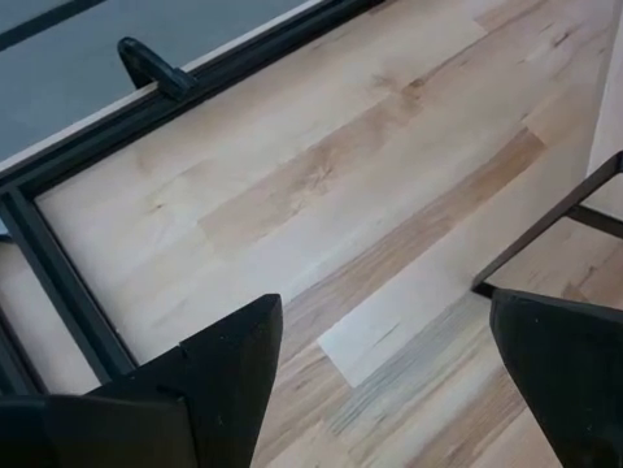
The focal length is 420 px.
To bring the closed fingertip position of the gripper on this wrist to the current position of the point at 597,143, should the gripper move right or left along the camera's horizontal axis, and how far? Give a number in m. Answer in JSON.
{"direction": "right", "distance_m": 0.121}

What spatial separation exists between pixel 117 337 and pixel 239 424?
244mm

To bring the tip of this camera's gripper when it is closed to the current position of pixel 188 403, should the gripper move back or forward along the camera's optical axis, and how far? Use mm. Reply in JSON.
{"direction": "back", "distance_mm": 48}

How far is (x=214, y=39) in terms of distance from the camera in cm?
140.3

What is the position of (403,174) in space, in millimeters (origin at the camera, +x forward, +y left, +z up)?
(351, -78, 50)

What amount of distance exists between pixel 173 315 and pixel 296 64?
0.244 metres

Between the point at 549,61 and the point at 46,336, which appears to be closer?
the point at 46,336

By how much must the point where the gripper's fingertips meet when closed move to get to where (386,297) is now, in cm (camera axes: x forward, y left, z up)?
(20.3, -3.7, -2.7)

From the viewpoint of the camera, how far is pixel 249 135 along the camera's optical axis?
0.359m

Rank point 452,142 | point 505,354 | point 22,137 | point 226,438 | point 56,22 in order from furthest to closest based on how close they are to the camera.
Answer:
1. point 56,22
2. point 22,137
3. point 452,142
4. point 505,354
5. point 226,438

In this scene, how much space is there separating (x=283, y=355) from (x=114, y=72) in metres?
1.364

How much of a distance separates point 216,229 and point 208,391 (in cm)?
26.8

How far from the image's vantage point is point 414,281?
12.48 inches

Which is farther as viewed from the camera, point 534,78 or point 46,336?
point 534,78

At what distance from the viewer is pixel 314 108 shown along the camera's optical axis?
37.2 cm

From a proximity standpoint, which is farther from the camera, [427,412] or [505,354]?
[427,412]

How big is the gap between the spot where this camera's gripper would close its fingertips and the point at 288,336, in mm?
201

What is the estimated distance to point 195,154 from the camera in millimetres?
351

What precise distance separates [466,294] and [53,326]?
292 mm

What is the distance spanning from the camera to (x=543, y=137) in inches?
14.49

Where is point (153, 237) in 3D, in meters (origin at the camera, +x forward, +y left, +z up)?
(0.323, 0.117, -0.003)

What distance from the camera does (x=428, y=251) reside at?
326mm

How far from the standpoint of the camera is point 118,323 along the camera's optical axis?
0.299m

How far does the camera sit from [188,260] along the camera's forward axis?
1.041 ft

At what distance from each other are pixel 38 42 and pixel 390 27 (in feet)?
4.698

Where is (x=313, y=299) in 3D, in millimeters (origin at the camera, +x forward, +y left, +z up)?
(310, -2, -48)

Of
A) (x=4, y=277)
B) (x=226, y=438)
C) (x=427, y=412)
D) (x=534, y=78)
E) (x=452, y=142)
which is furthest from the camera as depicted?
(x=534, y=78)
